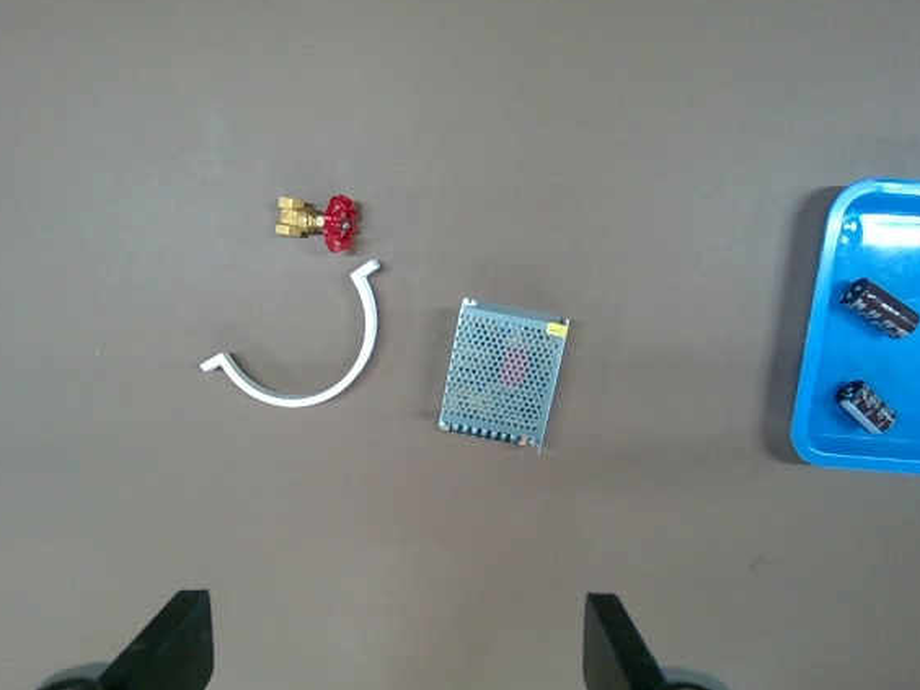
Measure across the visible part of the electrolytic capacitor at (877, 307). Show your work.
True size ~ 6.7 cm
Edges: (849, 287), (911, 331)
Apparent size = sqrt((911 - 849)**2 + (331 - 287)**2) = 76 px
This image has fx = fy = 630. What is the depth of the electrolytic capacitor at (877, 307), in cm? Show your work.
Distance from the camera = focal length * true size / apparent size = 630 * 6.7 / 76 = 55.5 cm
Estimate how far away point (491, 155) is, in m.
0.587
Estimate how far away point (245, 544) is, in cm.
66.4
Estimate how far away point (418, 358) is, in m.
0.622
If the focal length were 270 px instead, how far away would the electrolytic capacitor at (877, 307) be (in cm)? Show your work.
Distance from the camera = focal length * true size / apparent size = 270 * 6.7 / 76 = 23.8 cm
